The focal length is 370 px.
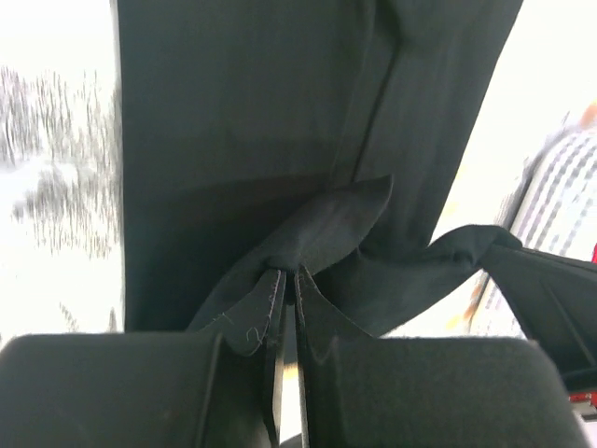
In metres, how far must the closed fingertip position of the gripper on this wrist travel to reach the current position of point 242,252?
0.077

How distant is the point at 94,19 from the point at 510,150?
14.30 inches

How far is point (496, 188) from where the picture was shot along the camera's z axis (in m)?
0.376

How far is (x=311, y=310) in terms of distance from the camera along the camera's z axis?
0.095m

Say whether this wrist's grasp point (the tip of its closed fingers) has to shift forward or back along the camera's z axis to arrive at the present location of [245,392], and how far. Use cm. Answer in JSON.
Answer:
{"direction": "back", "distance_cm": 9.1}

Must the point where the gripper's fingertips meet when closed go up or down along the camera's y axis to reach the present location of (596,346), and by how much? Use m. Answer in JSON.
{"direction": "down", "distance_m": 0.045}

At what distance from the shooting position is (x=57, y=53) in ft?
0.441

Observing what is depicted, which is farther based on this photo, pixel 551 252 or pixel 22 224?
pixel 551 252

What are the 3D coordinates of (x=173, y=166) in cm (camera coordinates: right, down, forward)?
(-5.7, -3.0, 17.7)

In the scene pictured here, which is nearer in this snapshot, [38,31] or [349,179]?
[38,31]

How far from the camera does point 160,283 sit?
0.202 meters

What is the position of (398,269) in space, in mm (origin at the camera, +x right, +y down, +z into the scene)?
(68, 26, 230)

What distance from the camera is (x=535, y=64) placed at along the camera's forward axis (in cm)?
31.2

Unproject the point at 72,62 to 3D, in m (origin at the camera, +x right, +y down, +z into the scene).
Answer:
(-0.084, -0.063, 0.138)

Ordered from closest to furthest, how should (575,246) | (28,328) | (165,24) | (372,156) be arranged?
(165,24)
(28,328)
(372,156)
(575,246)

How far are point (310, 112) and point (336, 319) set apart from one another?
0.146 meters

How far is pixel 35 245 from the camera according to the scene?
16.1 cm

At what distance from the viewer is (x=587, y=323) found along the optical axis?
0.194 m

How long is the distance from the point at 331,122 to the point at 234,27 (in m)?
0.078

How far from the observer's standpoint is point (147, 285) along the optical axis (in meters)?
0.199

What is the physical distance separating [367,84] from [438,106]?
7.2cm

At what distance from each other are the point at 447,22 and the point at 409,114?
0.057 metres

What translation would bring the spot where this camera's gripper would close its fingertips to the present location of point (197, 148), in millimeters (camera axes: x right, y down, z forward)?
(-45, -57, 30)

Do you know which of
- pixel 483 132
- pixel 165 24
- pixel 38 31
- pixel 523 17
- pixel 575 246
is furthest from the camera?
pixel 575 246

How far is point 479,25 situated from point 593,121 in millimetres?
308

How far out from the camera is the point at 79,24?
134mm
